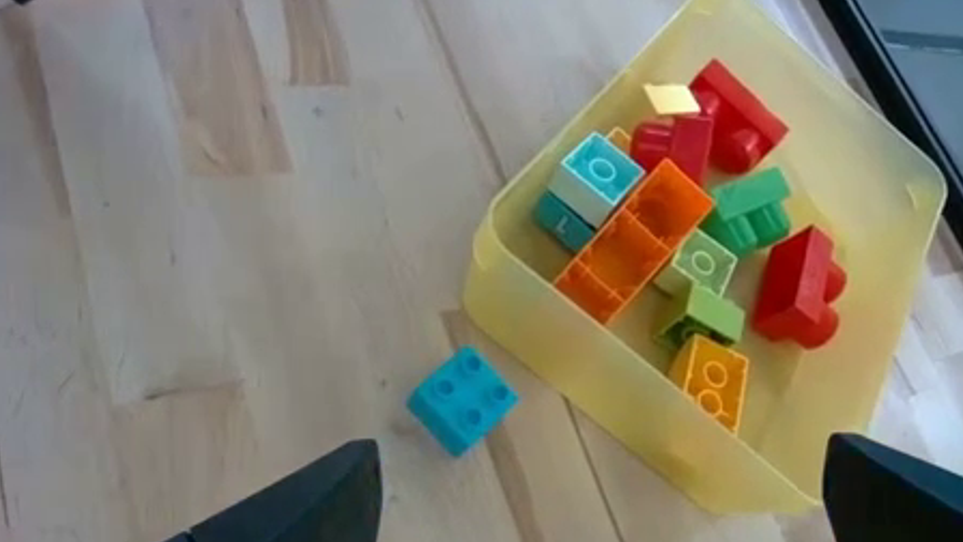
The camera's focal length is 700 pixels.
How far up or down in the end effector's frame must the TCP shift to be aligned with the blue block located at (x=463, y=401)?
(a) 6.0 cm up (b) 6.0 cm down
b
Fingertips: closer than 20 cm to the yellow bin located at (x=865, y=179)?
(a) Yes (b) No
b
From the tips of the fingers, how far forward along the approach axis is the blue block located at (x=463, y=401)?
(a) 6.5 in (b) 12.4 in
a
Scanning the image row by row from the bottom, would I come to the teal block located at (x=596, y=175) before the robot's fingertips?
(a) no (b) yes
a
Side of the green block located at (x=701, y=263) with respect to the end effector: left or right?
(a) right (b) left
a
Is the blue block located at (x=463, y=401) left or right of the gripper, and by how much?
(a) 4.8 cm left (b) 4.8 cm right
a
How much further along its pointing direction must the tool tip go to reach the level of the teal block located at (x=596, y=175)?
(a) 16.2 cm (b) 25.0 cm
b
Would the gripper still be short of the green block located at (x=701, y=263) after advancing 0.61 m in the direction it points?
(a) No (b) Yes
a
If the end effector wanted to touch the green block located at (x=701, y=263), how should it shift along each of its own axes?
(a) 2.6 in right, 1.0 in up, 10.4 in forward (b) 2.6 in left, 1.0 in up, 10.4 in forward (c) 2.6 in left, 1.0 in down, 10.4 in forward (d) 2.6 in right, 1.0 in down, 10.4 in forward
d
